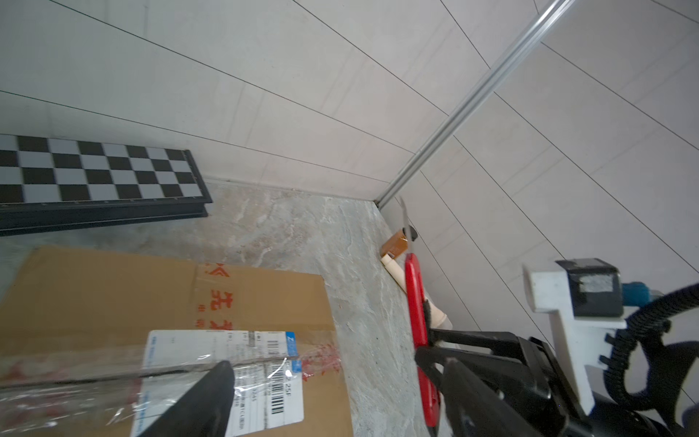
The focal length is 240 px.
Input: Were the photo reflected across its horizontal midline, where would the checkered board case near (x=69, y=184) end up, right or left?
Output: left
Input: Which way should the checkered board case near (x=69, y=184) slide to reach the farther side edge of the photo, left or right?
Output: right
